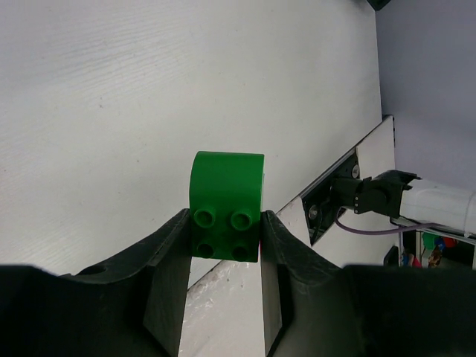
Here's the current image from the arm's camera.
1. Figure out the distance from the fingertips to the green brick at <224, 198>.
2.5 cm
